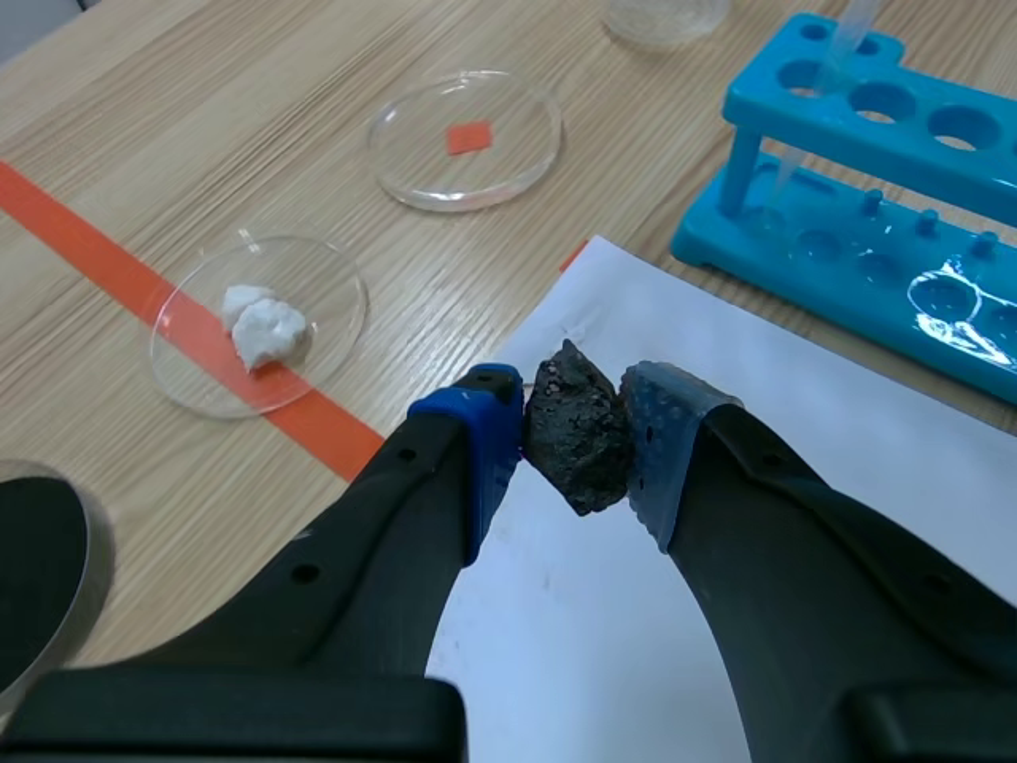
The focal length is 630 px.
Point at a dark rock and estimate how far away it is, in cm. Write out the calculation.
Pixel: (577, 436)
Edge pixels: (539, 469), (617, 397)
Size in the image = √((617 - 539)² + (469 - 397)²) = 106 px
Physical size ≈ 2.2 cm
Depth = focal length × physical size / size in the image = 630 × 2.2 / 106 = 13.1 cm
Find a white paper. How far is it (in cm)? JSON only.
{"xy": [577, 647], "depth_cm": 18.2}
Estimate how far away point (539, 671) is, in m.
0.180
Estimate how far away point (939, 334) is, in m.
0.204
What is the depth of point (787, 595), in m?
0.087
